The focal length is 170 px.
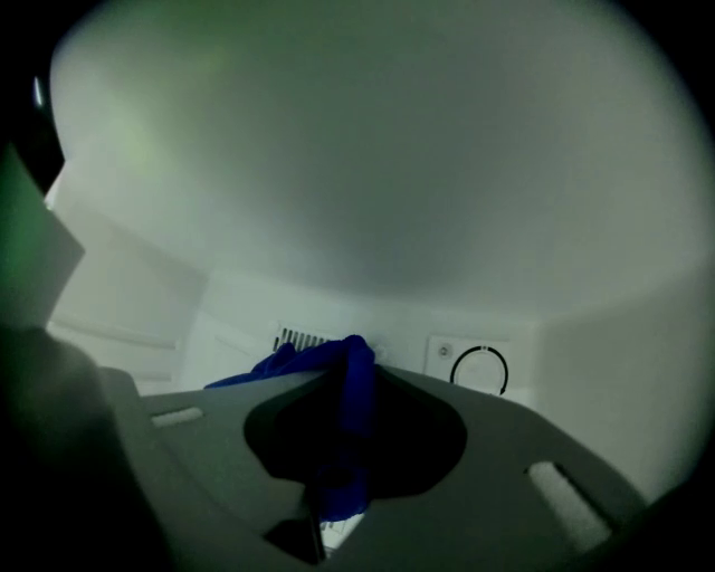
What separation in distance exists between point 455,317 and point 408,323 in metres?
0.034

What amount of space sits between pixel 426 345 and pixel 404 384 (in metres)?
0.042

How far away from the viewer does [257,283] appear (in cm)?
14.9

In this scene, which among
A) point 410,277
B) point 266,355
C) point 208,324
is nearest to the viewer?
point 410,277

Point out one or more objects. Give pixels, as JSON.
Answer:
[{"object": "blue cloth", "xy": [348, 370]}]

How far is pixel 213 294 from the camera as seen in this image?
6.29 inches

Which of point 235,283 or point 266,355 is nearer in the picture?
point 266,355

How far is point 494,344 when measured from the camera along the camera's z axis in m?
0.097

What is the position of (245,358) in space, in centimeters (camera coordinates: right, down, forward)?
(-10.7, 7.1, 13.2)

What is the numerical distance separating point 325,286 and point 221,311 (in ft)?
0.429

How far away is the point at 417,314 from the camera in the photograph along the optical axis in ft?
0.380

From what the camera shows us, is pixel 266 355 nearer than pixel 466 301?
No

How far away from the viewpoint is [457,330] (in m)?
0.107

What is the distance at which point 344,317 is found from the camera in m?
0.127

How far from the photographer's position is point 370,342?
11.8 centimetres

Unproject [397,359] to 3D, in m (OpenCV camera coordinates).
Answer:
(0.026, 0.054, 0.111)

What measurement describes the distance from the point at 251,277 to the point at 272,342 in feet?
0.216

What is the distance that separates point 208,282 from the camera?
6.52 inches
